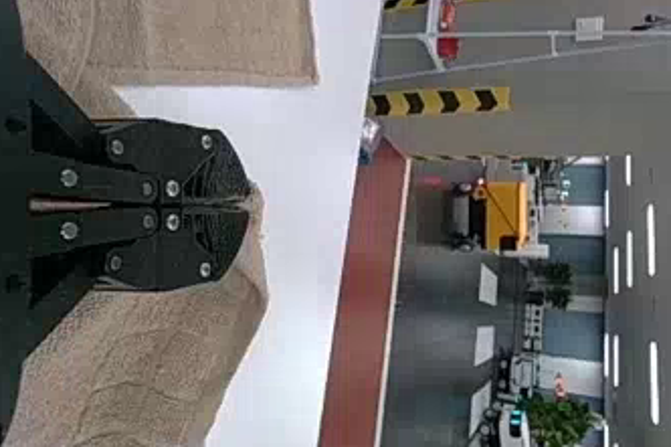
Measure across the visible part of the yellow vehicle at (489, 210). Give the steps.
Real size: about 70.7 cm
Edges: (488, 249), (491, 182)
Apparent size = sqrt((491 - 488)^2 + (249 - 182)^2) = 67 px
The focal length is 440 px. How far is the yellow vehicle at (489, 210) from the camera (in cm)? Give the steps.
Distance = focal length * real size / apparent size = 440 * 70.7 / 67 = 464.3 cm
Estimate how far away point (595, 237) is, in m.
13.326
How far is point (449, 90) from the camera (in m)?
2.256
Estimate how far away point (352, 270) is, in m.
2.465
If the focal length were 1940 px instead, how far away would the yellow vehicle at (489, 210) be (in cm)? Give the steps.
Distance = focal length * real size / apparent size = 1940 * 70.7 / 67 = 2047.1 cm
